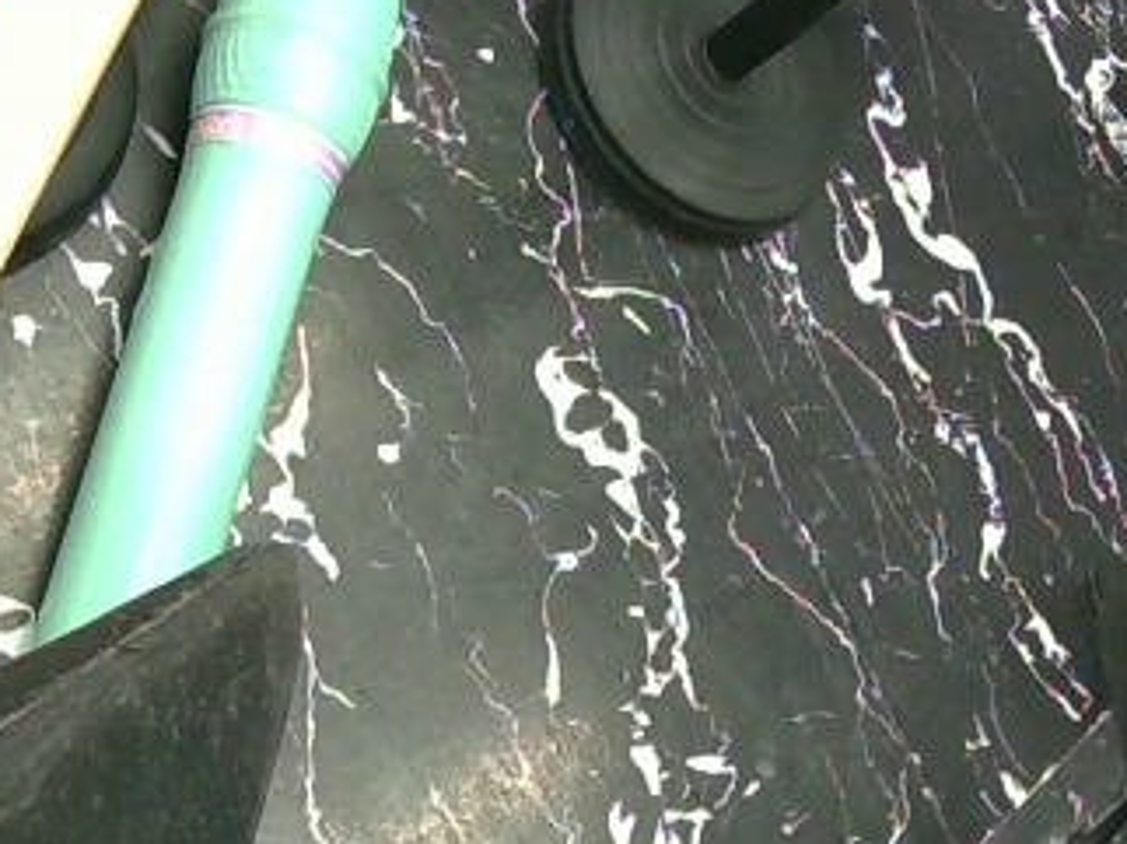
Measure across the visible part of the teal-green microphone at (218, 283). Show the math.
True size ≈ 3.2 cm
Edges: (150, 264), (295, 306)
Apparent size = sqrt((295 - 150)^2 + (306 - 264)^2) = 151 px
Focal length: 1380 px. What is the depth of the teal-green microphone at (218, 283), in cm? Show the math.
Depth = focal length * true size / apparent size = 1380 * 3.2 / 151 = 29.2 cm
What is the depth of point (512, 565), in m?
0.368
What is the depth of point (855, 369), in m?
0.459
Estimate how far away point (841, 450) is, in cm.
44.8
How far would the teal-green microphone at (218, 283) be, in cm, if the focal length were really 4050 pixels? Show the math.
Depth = focal length * true size / apparent size = 4050 * 3.2 / 151 = 85.8 cm
